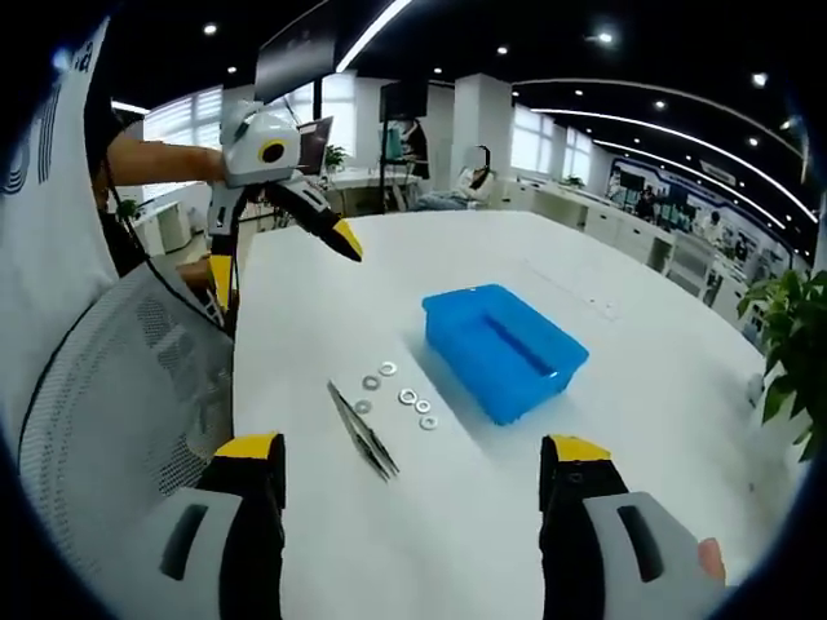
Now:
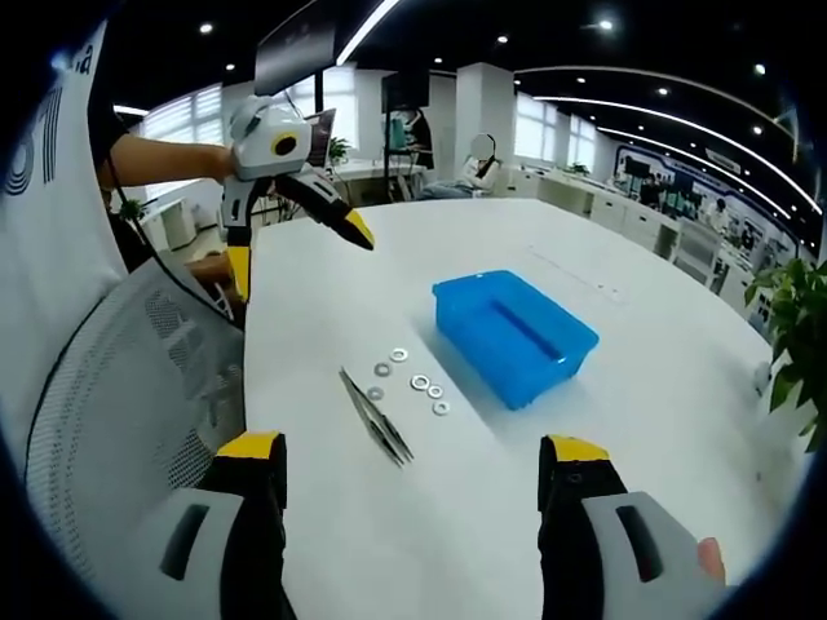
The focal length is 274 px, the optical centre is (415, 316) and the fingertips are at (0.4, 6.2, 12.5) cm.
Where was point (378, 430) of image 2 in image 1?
[364, 443]
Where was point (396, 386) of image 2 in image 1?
[383, 400]
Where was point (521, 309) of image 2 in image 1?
[512, 324]
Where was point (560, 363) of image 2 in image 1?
[550, 378]
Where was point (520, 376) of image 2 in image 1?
[508, 391]
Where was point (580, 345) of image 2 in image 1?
[570, 361]
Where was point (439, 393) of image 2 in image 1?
[427, 408]
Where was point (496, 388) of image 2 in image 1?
[485, 403]
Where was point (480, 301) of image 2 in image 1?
[470, 315]
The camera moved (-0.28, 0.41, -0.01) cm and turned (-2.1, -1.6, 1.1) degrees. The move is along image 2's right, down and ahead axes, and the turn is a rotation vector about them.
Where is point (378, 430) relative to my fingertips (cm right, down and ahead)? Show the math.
In image 1: (364, 443)
Lens distortion: small
With the camera's turn undone = (364, 443) rotated by (2.1, 1.6, -1.1) degrees = (375, 431)
Disparity in x = 375 - 378 = -3 px, too small to triangulate
Depth by eye ≈ 22.1 cm
Right of the camera ≈ -3.2 cm
Down from the camera ≈ 9.9 cm
From the fingertips = (right, down, depth) - fingertips = (-3.2, 9.9, 22.1) - (0.4, 6.2, 12.5) = (-3.6, 3.7, 9.6) cm
Between the fingers? no
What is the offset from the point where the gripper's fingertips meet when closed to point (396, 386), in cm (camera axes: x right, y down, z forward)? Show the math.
In image 1: (383, 400)
Lens distortion: small
With the camera's turn undone = (383, 400) rotated by (2.1, 1.6, -1.1) degrees = (393, 389)
Disparity in x = 393 - 396 = -3 px, too small to triangulate
Depth by eye ≈ 26.2 cm
Right of the camera ≈ -1.9 cm
Down from the camera ≈ 6.9 cm
From the fingertips = (right, down, depth) - fingertips = (-1.9, 6.9, 26.2) - (0.4, 6.2, 12.5) = (-2.3, 0.7, 13.7) cm
Between the fingers? no
